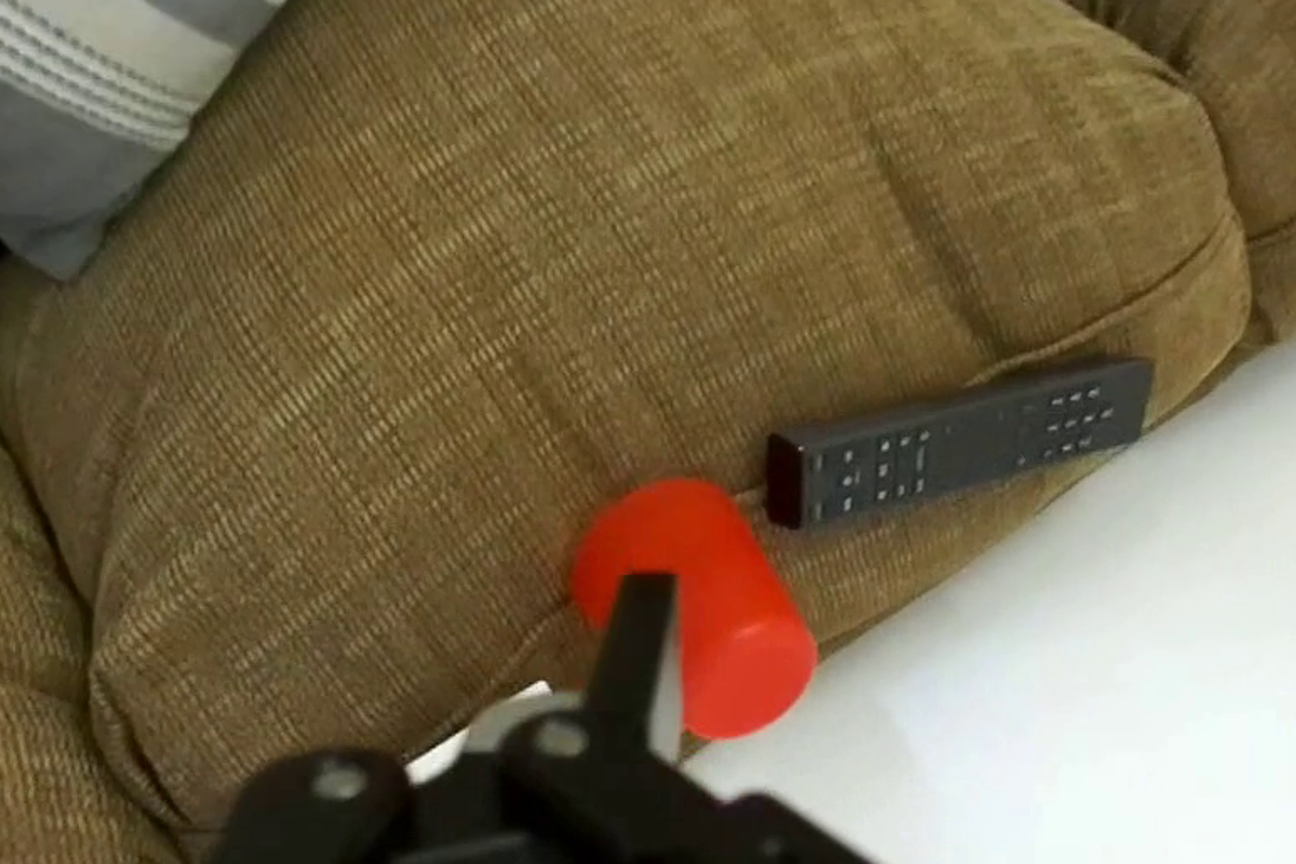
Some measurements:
> Say the depth of the dark remote at pixel column 965, row 441.
~0.520 m
> Need the dark remote at pixel column 965, row 441's length.
~0.185 m
